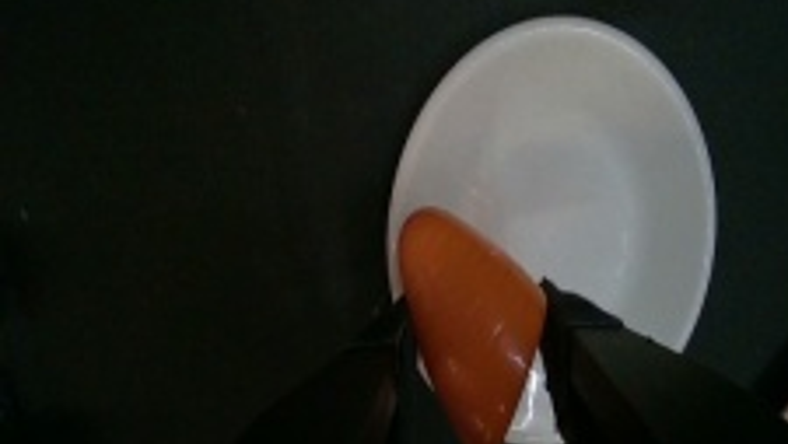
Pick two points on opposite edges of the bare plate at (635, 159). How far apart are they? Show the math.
Actual size ≈ 9.6 cm
Opposite edges: (412, 143), (711, 199)
Size in pixels = √((711 − 412)² + (199 − 143)²) = 304 px
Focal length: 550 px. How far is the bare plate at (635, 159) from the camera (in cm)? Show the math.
Depth = focal length × actual size ÷ size in pixels = 550 × 9.6 ÷ 304 = 17.4 cm
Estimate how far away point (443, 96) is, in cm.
16.3
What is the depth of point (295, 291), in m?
0.181
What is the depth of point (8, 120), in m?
0.166
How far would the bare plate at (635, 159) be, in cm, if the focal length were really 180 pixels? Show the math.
Depth = focal length × actual size ÷ size in pixels = 180 × 9.6 ÷ 304 = 5.7 cm
